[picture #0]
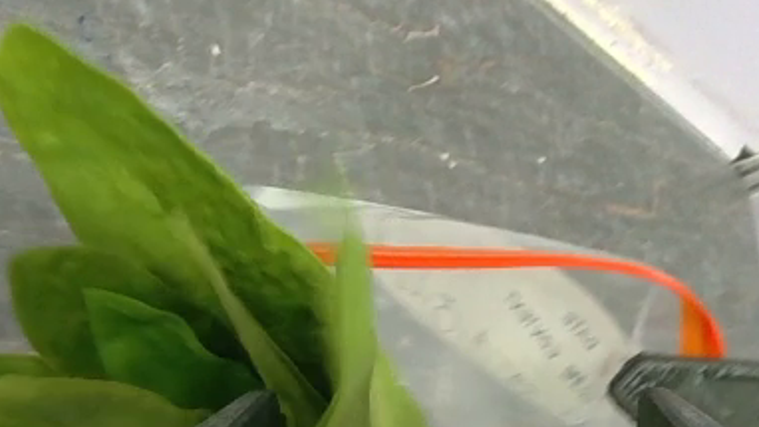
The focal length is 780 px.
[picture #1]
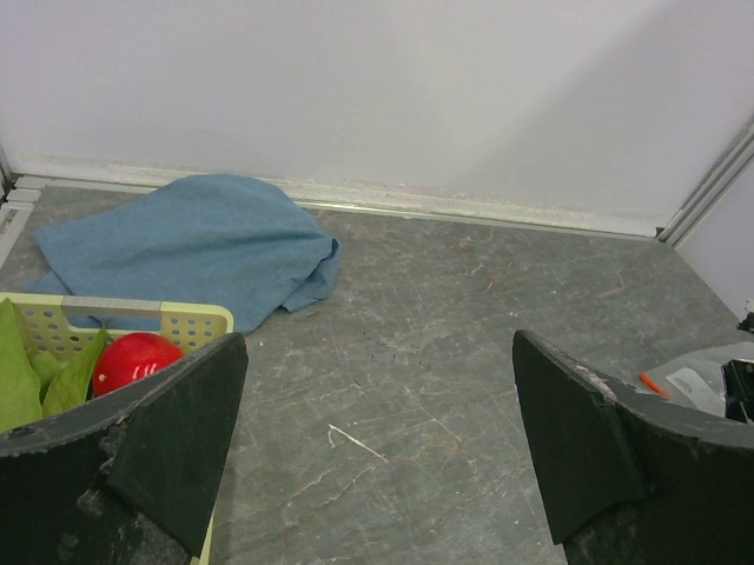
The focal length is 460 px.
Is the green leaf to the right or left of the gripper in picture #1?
left
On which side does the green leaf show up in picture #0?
left
